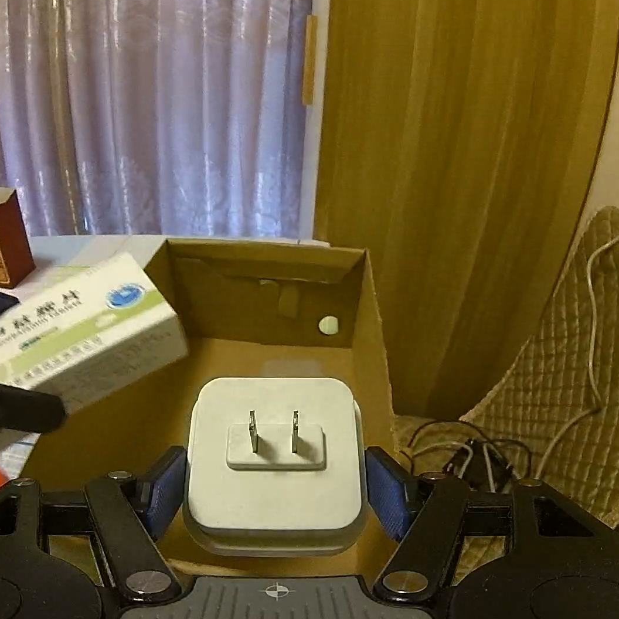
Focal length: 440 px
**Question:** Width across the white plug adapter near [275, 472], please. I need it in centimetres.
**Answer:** Around 4.7 cm.

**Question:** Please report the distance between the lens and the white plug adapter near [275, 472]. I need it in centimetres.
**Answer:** Around 11.2 cm.

